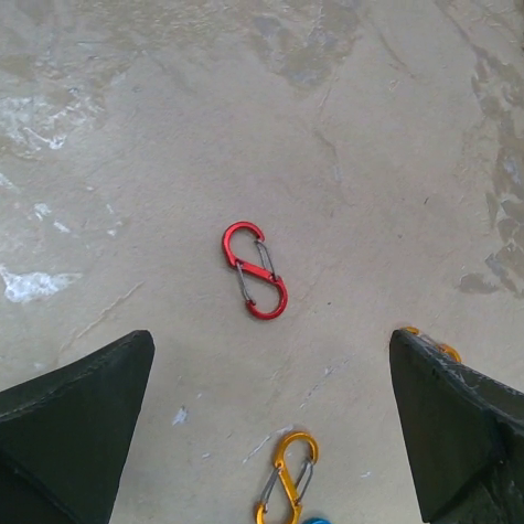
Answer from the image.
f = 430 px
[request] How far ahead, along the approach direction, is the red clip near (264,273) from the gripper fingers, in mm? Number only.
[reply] 63
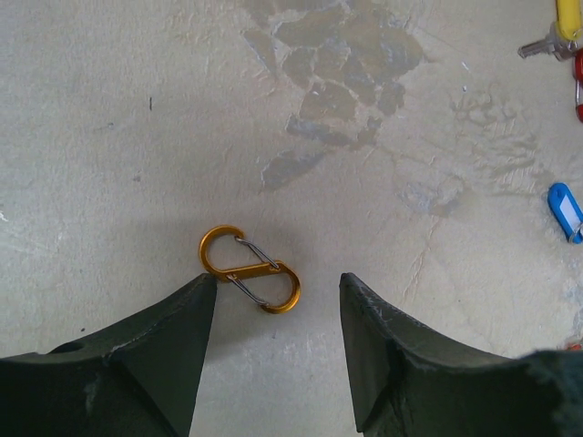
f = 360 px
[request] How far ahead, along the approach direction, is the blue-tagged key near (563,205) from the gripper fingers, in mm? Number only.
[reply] 82
